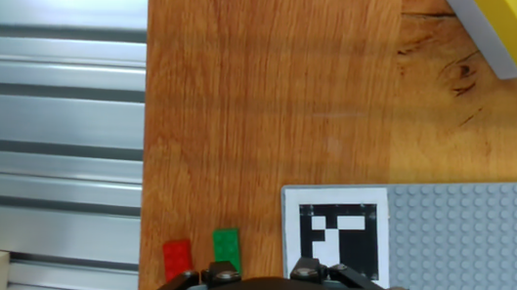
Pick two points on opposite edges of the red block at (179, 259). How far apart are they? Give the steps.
True size ≈ 1.9 cm
Edges: (163, 261), (192, 258)
Size in the image = sqrt((192 - 163)^2 + (261 - 258)^2) = 29 px
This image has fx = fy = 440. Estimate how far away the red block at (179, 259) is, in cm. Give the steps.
Distance from the camera = focal length * true size / size in the image = 440 * 1.9 / 29 = 28.8 cm
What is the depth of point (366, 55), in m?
0.282
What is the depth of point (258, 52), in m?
0.288
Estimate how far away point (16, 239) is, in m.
0.315
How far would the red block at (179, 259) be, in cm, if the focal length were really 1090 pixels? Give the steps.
Distance from the camera = focal length * true size / size in the image = 1090 * 1.9 / 29 = 71.4 cm
